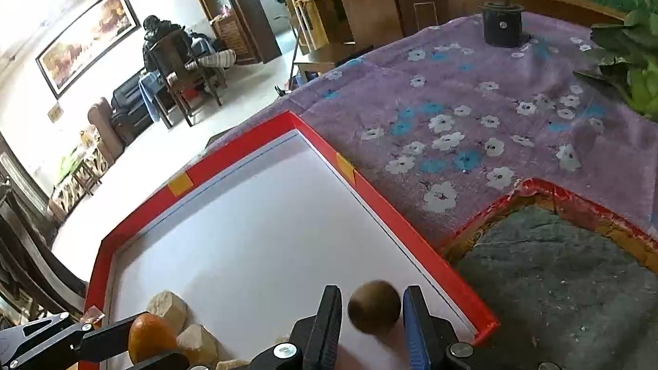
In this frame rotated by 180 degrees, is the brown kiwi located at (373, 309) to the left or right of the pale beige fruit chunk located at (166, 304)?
Left
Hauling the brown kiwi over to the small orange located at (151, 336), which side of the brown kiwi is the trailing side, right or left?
Right
